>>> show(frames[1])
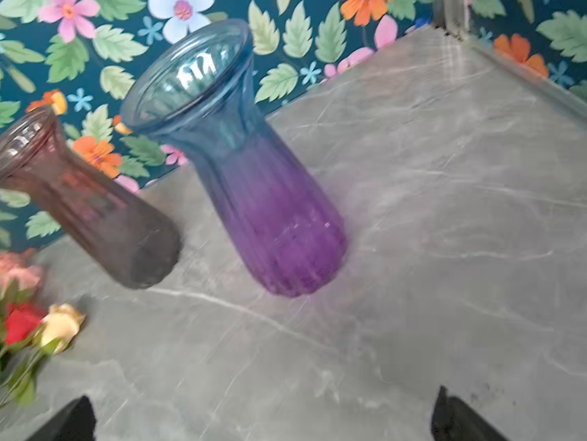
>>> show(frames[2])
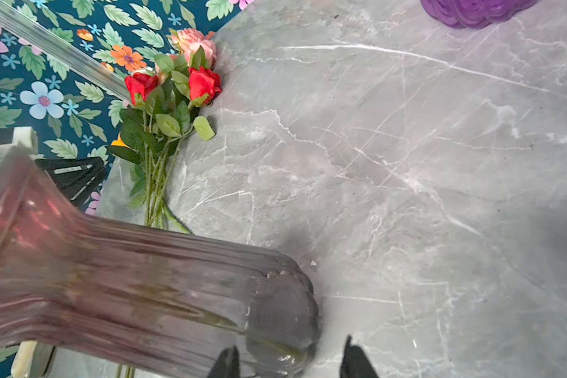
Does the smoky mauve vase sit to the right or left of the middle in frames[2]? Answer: left
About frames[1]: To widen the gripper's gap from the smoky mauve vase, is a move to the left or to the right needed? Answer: right
